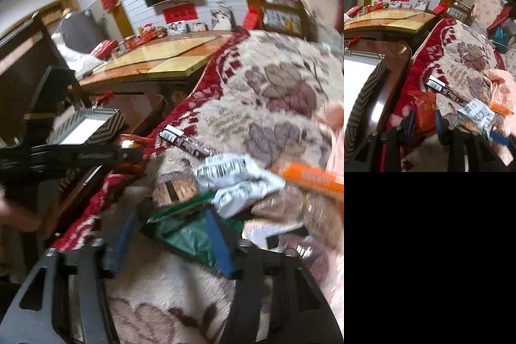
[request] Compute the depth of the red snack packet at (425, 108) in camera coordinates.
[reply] I'd estimate 108 mm.
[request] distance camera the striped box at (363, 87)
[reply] 94 mm, roughly.
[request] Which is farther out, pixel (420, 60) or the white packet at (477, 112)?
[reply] The farther one is pixel (420, 60).
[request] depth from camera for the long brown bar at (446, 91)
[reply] About 180 mm from the camera.
